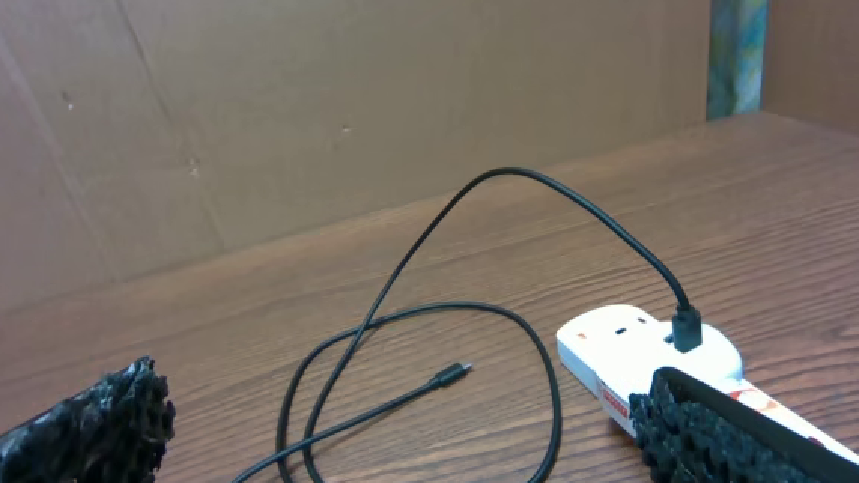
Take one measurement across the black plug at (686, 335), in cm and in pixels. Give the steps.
Actual size ≈ 2.2 cm
Opposite edges: (685, 311), (688, 351)
Size in the image = √((688 − 685)² + (351 − 311)²) = 40 px
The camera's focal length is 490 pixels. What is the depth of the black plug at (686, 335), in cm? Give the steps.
Depth = focal length × actual size / size in the image = 490 × 2.2 / 40 = 26.9 cm
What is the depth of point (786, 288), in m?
0.35
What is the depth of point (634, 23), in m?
0.59
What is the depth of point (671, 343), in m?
0.29
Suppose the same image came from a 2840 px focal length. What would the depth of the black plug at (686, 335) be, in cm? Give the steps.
Depth = focal length × actual size / size in the image = 2840 × 2.2 / 40 = 156.2 cm
